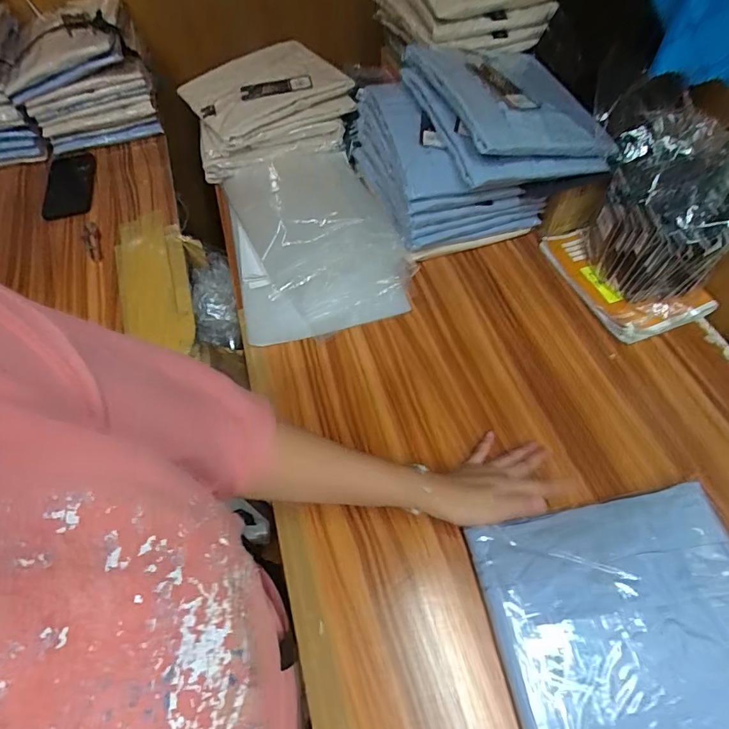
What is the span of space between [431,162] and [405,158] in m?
0.04

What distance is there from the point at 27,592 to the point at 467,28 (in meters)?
0.85

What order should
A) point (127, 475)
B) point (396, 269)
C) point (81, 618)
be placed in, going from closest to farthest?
point (81, 618), point (127, 475), point (396, 269)

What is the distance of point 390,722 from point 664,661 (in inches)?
9.44

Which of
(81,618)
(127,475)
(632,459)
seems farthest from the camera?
(632,459)

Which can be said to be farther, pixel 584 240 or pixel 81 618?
pixel 584 240

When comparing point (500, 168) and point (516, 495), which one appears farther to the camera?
point (500, 168)

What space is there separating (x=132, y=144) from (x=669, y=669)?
3.729 feet

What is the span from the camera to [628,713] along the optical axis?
0.37m

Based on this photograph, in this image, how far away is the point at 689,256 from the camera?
1.721ft

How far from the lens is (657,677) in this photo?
37.4 centimetres

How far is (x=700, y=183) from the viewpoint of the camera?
18.32 inches

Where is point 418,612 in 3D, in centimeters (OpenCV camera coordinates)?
(5.3, 24.4, 43.9)

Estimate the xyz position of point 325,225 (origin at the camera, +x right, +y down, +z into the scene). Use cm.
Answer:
(-5.8, -20.6, 66.1)

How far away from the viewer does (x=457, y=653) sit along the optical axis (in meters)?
0.42

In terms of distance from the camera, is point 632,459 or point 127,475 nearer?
point 127,475

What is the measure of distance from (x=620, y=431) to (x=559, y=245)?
0.982 feet

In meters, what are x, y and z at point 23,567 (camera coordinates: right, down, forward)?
(-0.119, 0.071, 0.156)

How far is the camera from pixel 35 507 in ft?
0.55

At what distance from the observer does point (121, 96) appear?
84.3cm

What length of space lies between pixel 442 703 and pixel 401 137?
0.68m

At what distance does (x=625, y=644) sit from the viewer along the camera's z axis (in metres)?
0.38

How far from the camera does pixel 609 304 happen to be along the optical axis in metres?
0.63
